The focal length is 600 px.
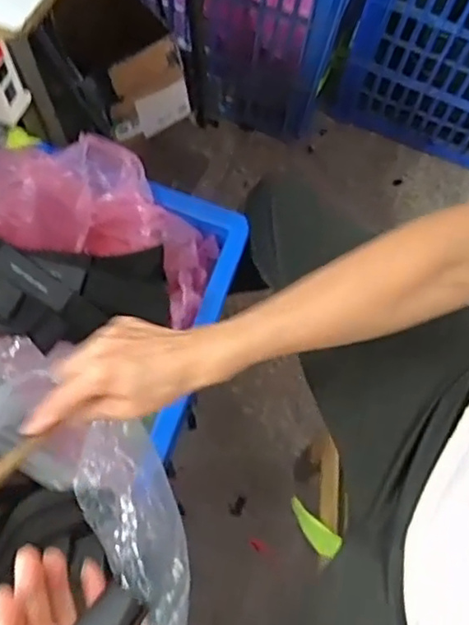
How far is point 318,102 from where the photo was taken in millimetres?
1257

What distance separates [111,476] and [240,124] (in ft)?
3.124

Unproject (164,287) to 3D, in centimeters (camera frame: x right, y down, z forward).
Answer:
(-8.0, -2.9, 67.2)

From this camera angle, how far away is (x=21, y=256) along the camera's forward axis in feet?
2.165

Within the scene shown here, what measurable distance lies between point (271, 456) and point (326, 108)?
28.59 inches

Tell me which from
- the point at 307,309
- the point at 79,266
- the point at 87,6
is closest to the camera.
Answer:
the point at 307,309

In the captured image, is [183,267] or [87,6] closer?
[183,267]

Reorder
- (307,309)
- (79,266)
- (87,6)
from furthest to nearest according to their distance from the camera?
(87,6), (79,266), (307,309)

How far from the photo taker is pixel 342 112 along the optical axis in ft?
4.168

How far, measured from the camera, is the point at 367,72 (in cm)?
117.5

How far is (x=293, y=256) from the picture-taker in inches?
26.84

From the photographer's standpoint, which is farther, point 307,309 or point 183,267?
point 183,267

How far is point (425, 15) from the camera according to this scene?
1.026 metres

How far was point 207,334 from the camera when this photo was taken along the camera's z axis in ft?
1.482

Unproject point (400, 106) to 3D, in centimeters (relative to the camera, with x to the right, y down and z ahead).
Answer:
(33.0, -41.6, 121.6)

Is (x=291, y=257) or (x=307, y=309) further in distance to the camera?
(x=291, y=257)

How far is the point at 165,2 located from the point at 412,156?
582 millimetres

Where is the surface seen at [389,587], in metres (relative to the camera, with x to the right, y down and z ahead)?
(0.115, 0.206, 0.465)

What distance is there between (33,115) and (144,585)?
1.760ft

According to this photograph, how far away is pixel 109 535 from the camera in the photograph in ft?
1.622

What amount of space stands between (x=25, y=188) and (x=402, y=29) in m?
0.766

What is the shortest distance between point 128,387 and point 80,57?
668mm

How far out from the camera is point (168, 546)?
512 mm
